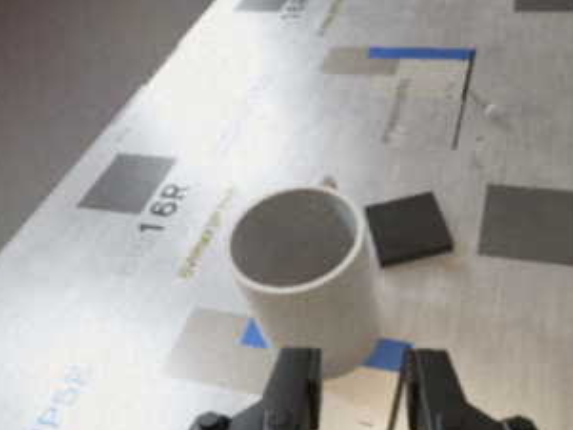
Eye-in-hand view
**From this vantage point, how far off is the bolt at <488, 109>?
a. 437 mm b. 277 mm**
a

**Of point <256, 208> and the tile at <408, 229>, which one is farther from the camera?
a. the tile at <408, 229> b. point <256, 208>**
a

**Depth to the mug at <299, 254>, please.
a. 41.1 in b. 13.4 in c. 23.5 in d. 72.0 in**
b

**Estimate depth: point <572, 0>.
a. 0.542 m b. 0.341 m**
a

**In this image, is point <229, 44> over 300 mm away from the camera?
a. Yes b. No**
a

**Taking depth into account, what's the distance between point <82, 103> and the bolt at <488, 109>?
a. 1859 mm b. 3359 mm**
a

